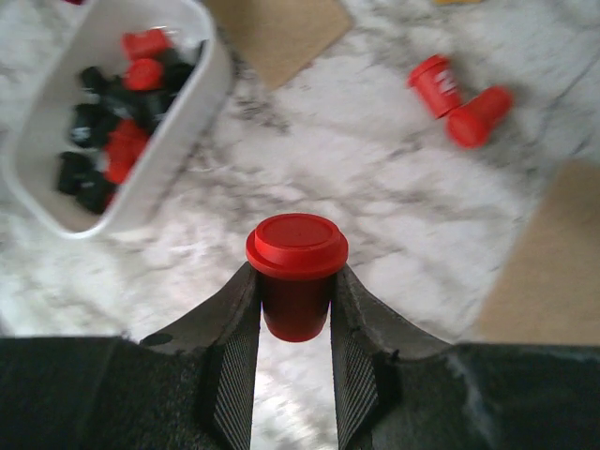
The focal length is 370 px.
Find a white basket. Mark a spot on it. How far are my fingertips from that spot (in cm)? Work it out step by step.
Where the fingertips would meet: pixel (287, 271), depth ≈ 14.9 cm
White basket: pixel (32, 161), depth ≈ 38.7 cm
Forward = object depth - fingertip depth = 38.7 - 14.9 = 23.8 cm
Right of the fingertips ≈ -28.1 cm
Down from the fingertips ≈ -8.7 cm
Straight-line distance = sqrt(forward^2 + right^2 + down^2) = sqrt(23.8^2 + (-28.1)^2 + (-8.7)^2) = 37.8 cm
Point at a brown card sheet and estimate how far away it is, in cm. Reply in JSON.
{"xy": [545, 297], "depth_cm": 26.7}
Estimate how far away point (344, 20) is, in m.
0.334
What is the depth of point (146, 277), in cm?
38.3
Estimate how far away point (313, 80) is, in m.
0.346
